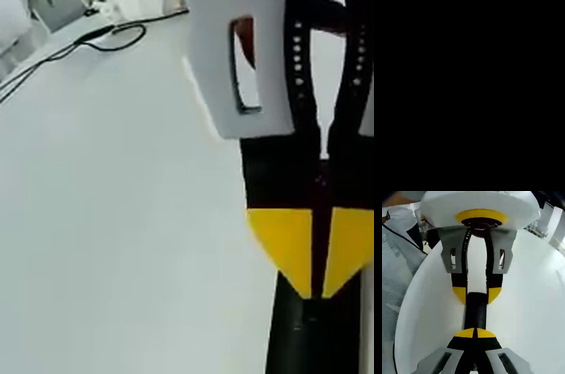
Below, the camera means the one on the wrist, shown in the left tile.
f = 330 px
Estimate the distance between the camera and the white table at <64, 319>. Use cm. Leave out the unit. 18.2
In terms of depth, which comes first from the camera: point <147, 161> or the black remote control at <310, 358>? black remote control at <310, 358>
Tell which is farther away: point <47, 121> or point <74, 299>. point <47, 121>
